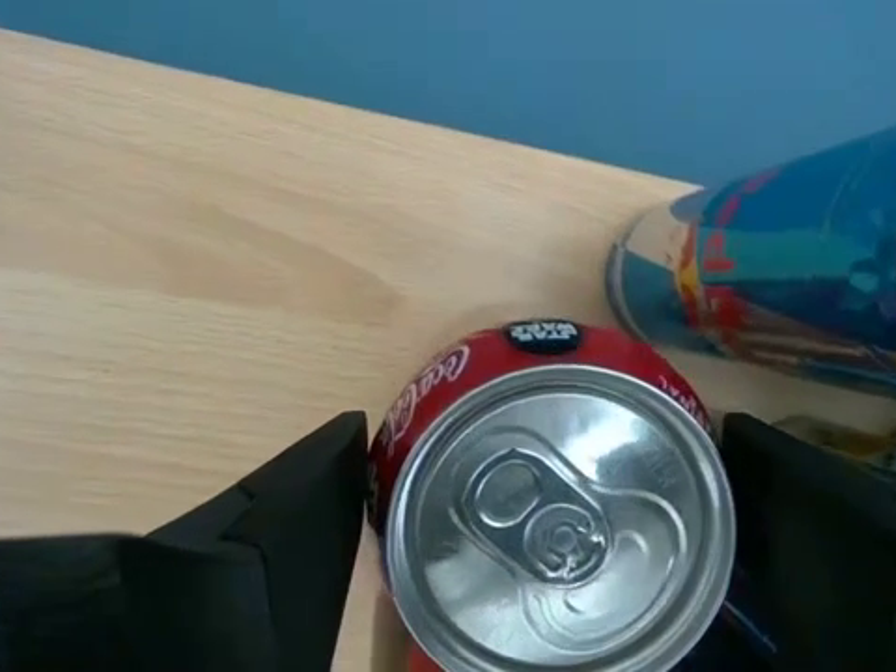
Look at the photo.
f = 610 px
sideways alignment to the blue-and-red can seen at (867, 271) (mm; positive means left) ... -50
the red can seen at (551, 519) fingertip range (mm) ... 22
